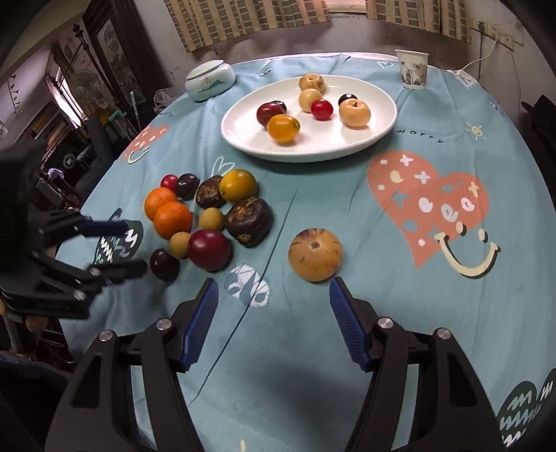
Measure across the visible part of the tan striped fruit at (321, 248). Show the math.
Real size ≈ 4.1 cm
Edge pixels: (296, 273), (335, 235)
Size in the image = √((335 − 296)² + (273 − 235)²) = 54 px
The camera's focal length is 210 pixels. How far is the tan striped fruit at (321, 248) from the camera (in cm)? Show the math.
Distance = focal length × real size / size in the image = 210 × 4.1 / 54 = 15.9 cm
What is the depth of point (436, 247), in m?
0.150
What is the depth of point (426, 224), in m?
0.163
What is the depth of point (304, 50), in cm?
82.3
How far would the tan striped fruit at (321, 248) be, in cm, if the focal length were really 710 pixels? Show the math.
Distance = focal length × real size / size in the image = 710 × 4.1 / 54 = 53.9 cm
